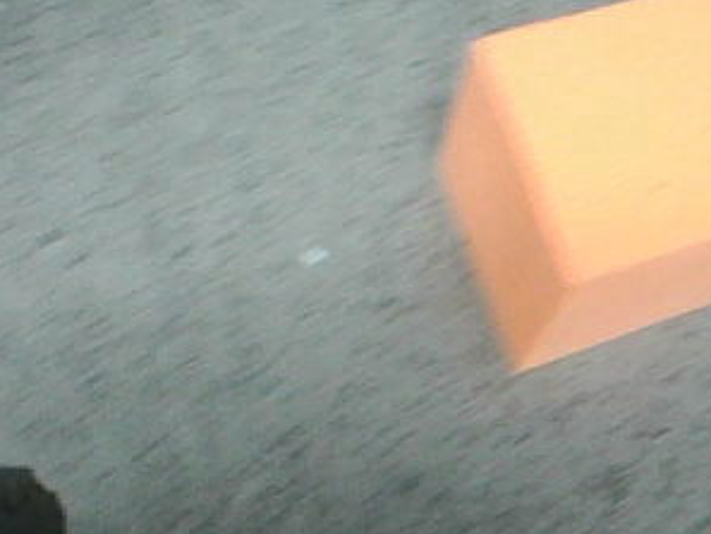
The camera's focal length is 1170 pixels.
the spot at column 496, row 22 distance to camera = 0.327 m
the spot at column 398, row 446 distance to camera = 0.280 m
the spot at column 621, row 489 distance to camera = 0.279 m
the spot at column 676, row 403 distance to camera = 0.288 m
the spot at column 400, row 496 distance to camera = 0.275 m
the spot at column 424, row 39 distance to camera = 0.323 m
